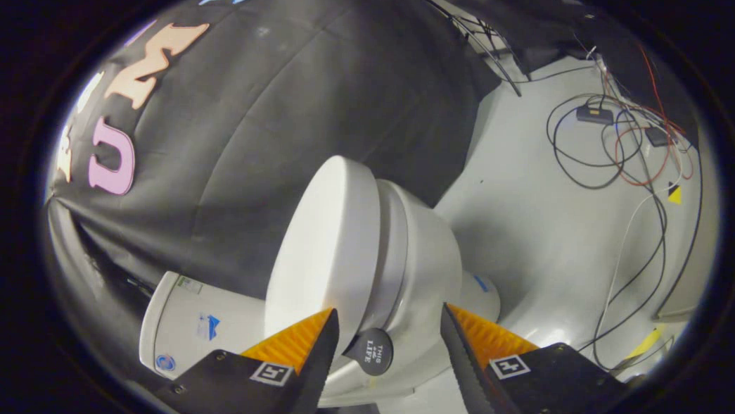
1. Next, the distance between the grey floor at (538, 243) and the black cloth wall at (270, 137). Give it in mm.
It comes to 750 mm.
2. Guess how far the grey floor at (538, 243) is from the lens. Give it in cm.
Somewhere near 41.5 cm.
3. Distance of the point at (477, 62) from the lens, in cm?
Somewhere near 67.6 cm.
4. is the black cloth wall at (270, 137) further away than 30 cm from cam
Yes.
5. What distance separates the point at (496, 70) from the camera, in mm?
It's about 717 mm away.
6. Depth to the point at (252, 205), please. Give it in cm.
66.1 cm from the camera.
